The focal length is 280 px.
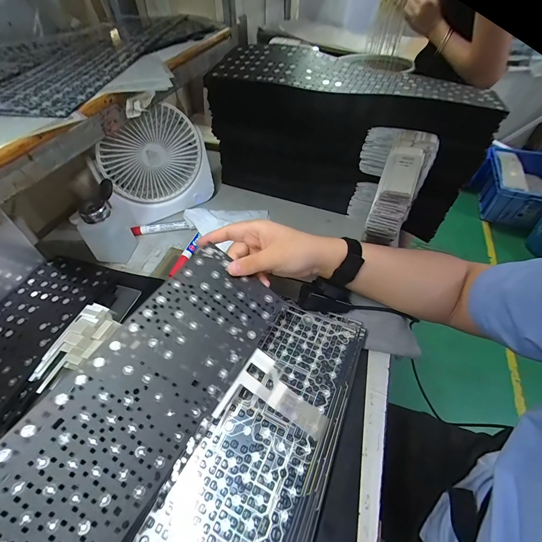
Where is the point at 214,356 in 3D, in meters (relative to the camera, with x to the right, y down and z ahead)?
(-0.060, 0.092, 0.303)

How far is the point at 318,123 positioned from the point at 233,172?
22.2cm

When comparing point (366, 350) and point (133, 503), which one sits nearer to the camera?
point (133, 503)

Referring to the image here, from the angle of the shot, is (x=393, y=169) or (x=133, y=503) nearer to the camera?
(x=133, y=503)

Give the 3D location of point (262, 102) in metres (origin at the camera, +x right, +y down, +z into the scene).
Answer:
(-0.014, -0.268, 0.450)

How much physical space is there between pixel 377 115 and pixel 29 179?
0.439 meters

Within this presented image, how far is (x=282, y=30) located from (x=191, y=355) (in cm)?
151.6

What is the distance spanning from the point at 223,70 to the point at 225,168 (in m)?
0.186

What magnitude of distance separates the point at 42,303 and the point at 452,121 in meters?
0.627

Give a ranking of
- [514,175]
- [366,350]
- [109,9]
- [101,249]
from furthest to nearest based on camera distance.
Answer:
1. [514,175]
2. [109,9]
3. [101,249]
4. [366,350]

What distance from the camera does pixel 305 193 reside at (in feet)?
1.865

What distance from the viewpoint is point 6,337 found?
0.367m

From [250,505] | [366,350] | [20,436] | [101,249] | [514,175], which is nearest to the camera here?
[20,436]

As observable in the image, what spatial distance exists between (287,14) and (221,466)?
175.2 centimetres

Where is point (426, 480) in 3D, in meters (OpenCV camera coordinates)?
(0.266, 0.360, 0.485)

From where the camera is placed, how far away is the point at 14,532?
204 millimetres

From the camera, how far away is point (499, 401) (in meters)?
1.166

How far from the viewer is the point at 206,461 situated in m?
0.282

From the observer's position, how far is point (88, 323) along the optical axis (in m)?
0.374

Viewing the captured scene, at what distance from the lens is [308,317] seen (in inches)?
15.22

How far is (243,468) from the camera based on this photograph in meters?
0.279

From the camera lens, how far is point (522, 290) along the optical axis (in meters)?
0.299

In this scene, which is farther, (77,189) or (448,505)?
(77,189)
